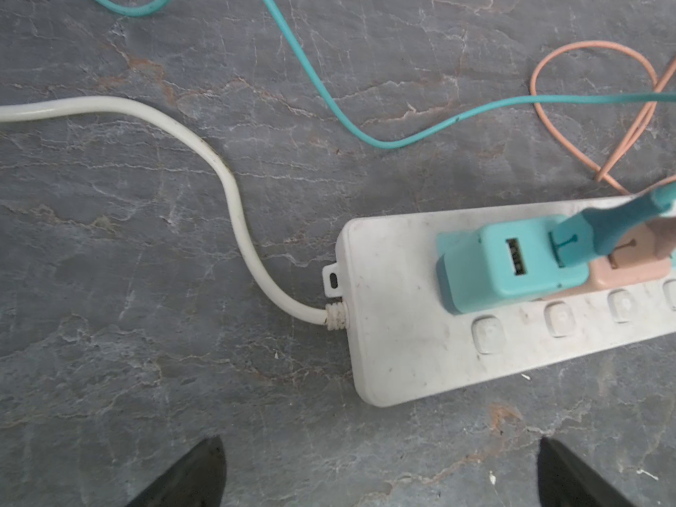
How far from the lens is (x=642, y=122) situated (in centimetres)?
23.5

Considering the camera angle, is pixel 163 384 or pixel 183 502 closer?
pixel 183 502

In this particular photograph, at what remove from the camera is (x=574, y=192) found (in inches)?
8.43

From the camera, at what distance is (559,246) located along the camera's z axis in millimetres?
108

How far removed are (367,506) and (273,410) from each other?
0.197ft

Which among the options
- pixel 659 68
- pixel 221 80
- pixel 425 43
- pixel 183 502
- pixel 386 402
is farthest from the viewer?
pixel 659 68

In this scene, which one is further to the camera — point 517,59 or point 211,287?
point 517,59

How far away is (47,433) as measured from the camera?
148 millimetres

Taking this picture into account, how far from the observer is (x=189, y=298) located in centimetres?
16.8

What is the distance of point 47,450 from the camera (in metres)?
0.147

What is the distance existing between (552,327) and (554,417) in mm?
58

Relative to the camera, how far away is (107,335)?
0.159 meters

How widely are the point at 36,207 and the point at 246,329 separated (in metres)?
0.104

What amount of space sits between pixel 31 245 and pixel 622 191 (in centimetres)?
33.8

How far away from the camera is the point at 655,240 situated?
9.7 cm

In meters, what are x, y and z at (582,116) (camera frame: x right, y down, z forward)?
(0.184, -0.096, 0.233)

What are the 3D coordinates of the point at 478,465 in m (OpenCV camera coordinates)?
(0.072, 0.102, 0.164)

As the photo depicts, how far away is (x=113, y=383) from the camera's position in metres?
0.155

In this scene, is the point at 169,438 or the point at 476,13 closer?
the point at 169,438

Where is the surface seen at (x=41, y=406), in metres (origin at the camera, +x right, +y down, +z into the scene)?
(-0.116, 0.057, 0.150)

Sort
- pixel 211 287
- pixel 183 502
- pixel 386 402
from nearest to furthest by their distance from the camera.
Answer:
pixel 183 502, pixel 386 402, pixel 211 287

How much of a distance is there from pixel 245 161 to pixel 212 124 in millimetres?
25
